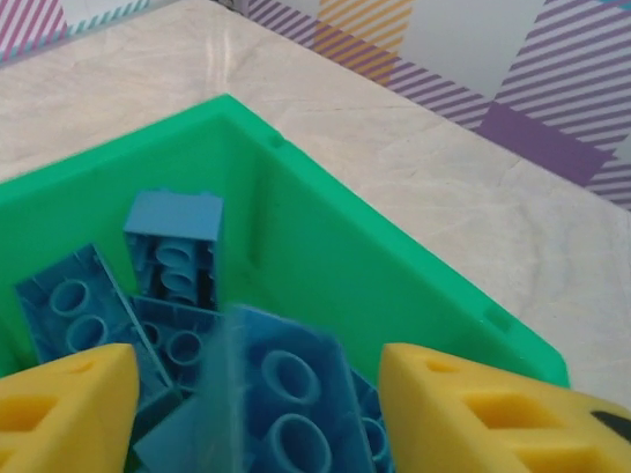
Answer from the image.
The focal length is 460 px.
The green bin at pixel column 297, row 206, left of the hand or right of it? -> Right
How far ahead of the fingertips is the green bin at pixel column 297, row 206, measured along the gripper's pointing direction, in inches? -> 2.9 in
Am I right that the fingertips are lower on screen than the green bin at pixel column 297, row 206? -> Yes
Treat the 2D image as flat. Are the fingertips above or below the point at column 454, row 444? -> Above
